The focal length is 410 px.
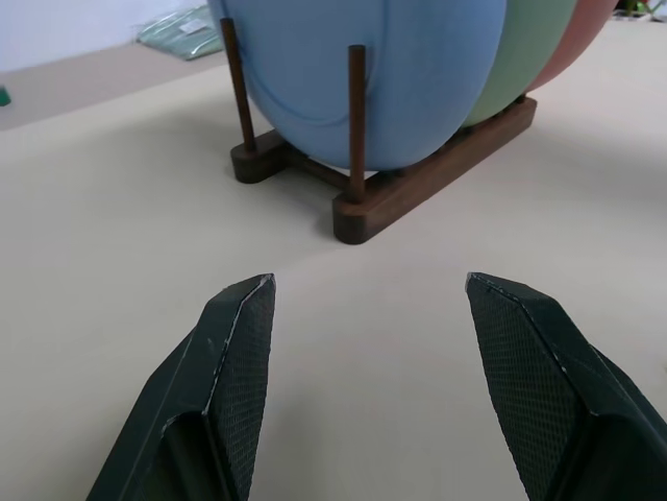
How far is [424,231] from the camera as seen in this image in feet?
0.760

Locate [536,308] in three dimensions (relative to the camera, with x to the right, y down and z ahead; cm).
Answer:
(3.7, 1.0, 7.5)

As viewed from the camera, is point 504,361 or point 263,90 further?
point 263,90

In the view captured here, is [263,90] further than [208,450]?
Yes

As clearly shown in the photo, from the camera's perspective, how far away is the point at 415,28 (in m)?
0.156

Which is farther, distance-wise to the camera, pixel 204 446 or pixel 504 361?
pixel 504 361

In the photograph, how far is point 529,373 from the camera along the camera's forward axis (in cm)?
7.2

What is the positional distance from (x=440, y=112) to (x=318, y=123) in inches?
2.58

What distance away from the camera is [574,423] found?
61mm

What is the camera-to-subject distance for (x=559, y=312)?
7.4 centimetres

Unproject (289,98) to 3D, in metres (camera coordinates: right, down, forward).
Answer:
(-0.024, -0.085, 0.226)

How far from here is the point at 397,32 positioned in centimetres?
15.9

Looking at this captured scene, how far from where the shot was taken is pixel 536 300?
7.8 centimetres

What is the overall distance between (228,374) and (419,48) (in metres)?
0.147

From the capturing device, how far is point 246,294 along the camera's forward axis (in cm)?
8.1

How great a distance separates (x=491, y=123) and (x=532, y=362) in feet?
0.841

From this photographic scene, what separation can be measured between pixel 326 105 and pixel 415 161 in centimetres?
5.5

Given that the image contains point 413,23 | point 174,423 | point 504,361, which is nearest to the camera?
point 174,423

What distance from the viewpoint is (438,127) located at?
19.3 centimetres

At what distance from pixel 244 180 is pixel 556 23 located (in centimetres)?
19.5

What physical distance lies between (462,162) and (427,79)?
109mm

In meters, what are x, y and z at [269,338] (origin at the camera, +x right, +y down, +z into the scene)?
(-0.015, 0.021, 0.099)

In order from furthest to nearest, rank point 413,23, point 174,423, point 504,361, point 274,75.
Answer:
point 274,75 > point 413,23 > point 504,361 > point 174,423
